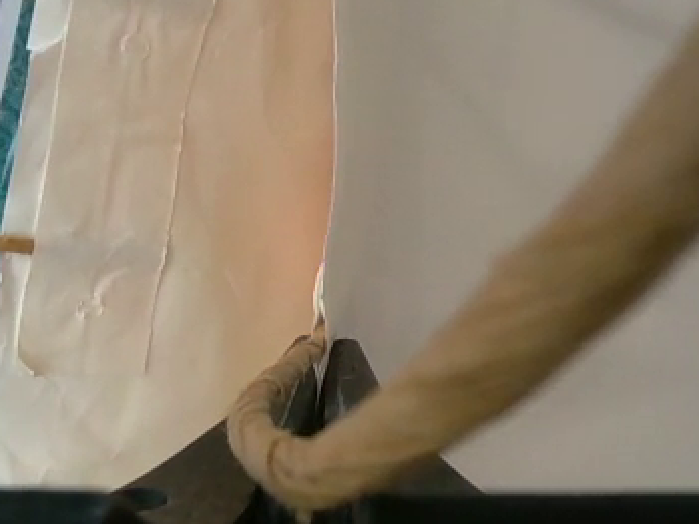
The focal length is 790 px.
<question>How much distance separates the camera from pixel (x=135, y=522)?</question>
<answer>Roughly 3.8 centimeters from the viewpoint.</answer>
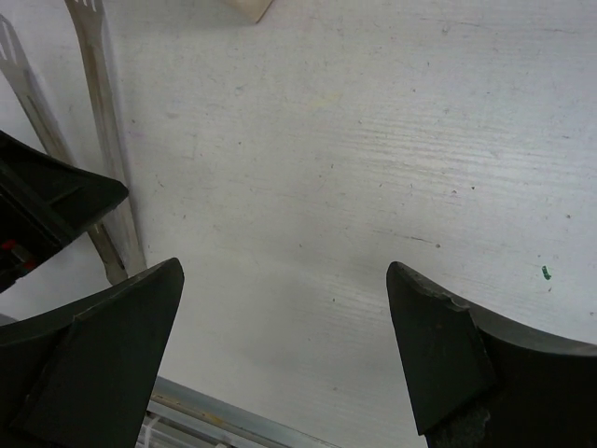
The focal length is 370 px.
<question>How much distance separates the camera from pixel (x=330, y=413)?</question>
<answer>Roughly 25.8 centimeters from the viewpoint.</answer>
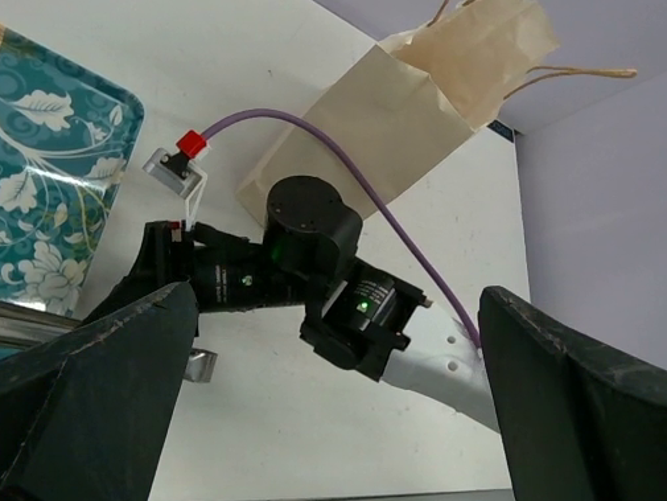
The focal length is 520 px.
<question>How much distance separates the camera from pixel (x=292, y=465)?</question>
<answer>Roughly 58.7 centimeters from the viewpoint.</answer>
